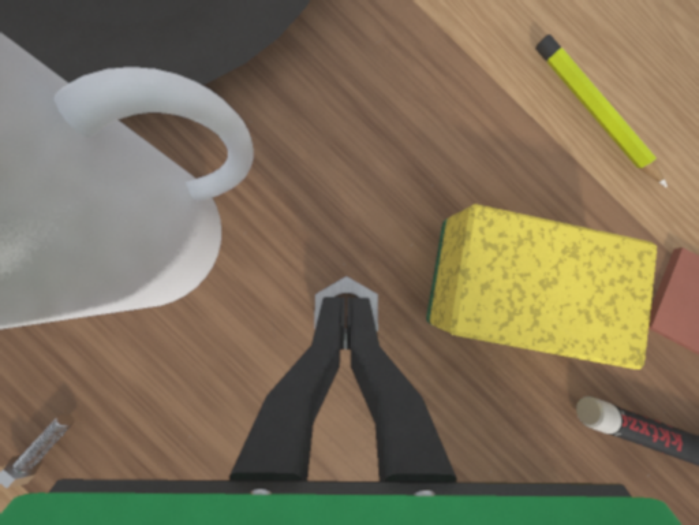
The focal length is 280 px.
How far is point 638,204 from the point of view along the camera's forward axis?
6.93 inches

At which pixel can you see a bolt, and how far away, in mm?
(30, 460), 134 mm

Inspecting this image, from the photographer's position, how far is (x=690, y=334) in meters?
0.166

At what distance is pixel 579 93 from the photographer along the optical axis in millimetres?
173

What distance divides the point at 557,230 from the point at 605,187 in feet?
0.275

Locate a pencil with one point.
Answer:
(598, 107)

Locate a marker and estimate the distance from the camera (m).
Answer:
(639, 429), 0.148 m

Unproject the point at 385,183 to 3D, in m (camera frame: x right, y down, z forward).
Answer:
(0.021, -0.047, 0.164)

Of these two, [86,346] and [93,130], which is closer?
[93,130]

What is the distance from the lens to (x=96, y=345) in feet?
0.487

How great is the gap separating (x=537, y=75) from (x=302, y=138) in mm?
156

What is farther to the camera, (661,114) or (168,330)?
(661,114)

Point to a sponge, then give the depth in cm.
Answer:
(544,286), 12.9 cm

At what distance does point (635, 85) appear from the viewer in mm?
181

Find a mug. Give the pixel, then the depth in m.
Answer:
(103, 192), 0.076 m

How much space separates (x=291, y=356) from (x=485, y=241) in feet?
0.383

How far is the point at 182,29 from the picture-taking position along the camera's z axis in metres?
0.154

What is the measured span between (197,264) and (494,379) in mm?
175

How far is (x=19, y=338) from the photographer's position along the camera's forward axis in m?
0.146

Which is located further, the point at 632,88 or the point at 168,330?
the point at 632,88

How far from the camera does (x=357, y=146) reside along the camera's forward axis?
0.165 meters

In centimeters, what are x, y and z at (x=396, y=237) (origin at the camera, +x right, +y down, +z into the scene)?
(2.8, -1.5, 16.3)
